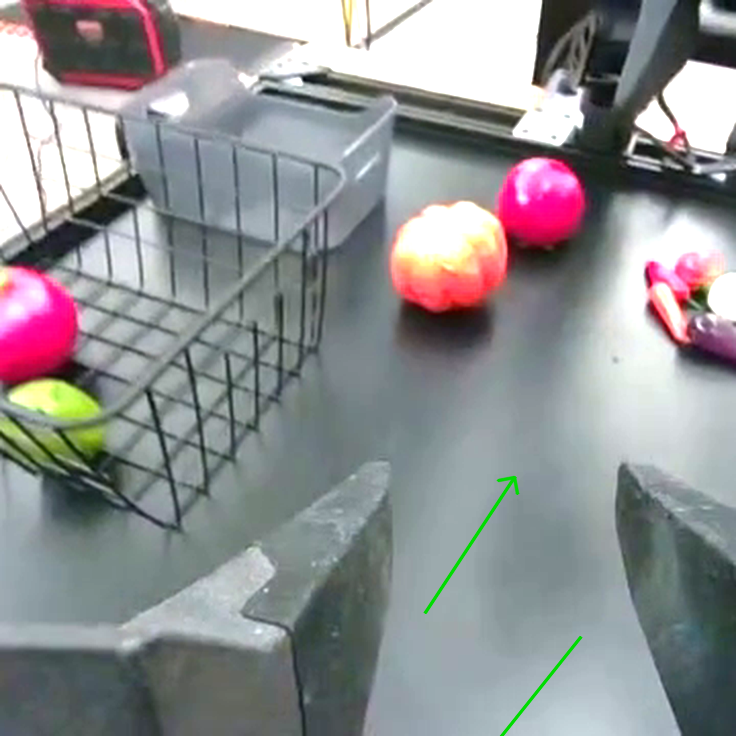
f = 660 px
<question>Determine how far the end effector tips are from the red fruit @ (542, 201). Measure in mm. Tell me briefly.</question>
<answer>That's about 448 millimetres.</answer>
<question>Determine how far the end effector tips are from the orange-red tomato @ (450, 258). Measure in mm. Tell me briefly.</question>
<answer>The fingertips are 357 millimetres from the orange-red tomato @ (450, 258).</answer>
